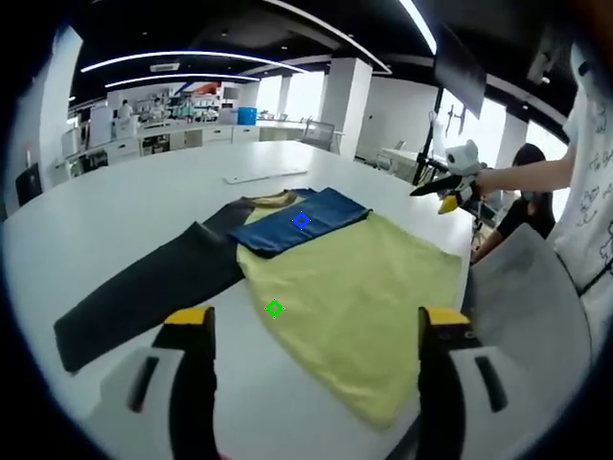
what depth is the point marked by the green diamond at 20.7 cm
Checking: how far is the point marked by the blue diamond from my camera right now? 38.1 cm
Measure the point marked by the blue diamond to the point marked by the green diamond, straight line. 20.2 cm
